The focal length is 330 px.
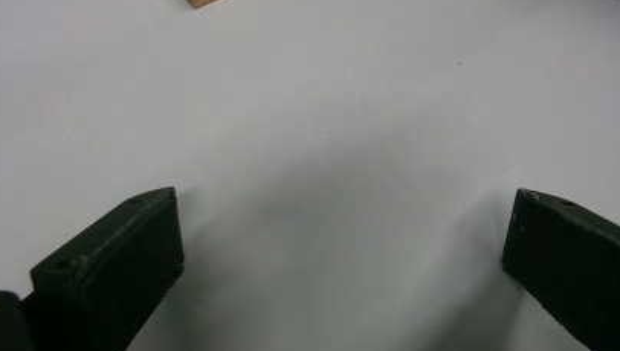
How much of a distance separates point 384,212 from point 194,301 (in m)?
0.06

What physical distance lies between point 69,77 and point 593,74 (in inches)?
8.14

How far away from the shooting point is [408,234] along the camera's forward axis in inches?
4.00

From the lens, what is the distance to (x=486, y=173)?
11.1cm

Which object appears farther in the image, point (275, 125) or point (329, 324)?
point (275, 125)

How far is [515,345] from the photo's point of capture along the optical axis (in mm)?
88

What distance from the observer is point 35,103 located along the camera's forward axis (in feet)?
0.41

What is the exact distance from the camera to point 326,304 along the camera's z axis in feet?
0.30

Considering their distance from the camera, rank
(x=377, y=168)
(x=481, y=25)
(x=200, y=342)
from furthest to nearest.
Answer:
(x=481, y=25)
(x=377, y=168)
(x=200, y=342)

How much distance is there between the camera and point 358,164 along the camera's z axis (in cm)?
11.2

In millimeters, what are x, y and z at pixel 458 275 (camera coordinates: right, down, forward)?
(44, 29, 96)

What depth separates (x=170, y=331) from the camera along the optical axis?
90mm

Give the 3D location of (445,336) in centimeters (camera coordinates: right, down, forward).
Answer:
(3.7, 4.4, 8.9)

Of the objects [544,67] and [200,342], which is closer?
[200,342]

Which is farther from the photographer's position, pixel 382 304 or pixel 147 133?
pixel 147 133

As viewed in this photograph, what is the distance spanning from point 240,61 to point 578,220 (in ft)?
0.39

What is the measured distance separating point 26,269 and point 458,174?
0.13 meters

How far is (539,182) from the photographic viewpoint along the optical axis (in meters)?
0.11

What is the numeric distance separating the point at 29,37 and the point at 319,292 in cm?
15.8

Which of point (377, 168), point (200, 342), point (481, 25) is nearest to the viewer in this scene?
point (200, 342)

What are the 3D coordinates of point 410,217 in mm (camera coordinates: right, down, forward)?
(31, 13, 104)

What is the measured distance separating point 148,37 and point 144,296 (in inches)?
4.51

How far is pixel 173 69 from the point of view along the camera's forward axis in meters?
0.13
